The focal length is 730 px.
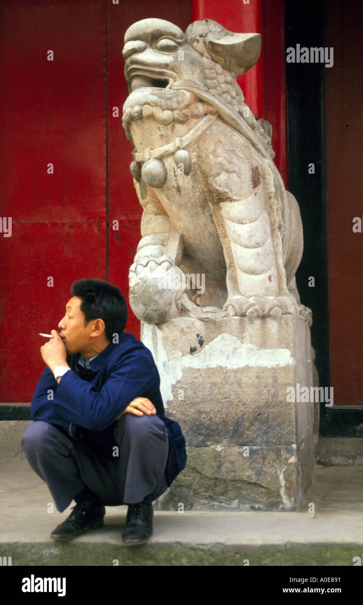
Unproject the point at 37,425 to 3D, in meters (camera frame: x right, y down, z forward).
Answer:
(-0.47, 0.40, 2.36)

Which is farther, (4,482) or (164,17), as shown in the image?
(164,17)

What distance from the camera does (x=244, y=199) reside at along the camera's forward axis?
3039 millimetres

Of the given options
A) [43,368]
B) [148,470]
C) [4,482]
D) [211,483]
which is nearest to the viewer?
[148,470]

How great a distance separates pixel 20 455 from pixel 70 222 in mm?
1541

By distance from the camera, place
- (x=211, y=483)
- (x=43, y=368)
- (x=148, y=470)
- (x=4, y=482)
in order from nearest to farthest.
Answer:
(x=148, y=470), (x=211, y=483), (x=4, y=482), (x=43, y=368)

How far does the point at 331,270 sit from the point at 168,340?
1.90m

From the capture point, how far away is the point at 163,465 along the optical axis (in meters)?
2.36

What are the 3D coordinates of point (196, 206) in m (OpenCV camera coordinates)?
(0.06, -0.41, 3.09)

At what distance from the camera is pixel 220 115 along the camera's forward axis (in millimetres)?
3020

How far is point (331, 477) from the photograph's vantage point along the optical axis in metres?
3.92

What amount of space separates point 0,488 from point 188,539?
5.27ft

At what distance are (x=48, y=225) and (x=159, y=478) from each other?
2.83 metres

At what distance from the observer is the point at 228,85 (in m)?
3.06

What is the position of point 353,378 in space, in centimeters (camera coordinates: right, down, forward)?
(107, 48, 455)

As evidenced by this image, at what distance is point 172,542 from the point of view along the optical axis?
2398 mm

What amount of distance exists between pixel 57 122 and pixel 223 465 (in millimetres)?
2884

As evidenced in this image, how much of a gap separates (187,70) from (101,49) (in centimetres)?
212

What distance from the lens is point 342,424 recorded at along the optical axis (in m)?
4.44

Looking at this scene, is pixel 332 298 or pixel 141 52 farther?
pixel 332 298

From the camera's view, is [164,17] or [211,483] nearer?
[211,483]

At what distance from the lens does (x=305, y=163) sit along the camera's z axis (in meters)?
4.51

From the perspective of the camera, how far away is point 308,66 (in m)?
4.55
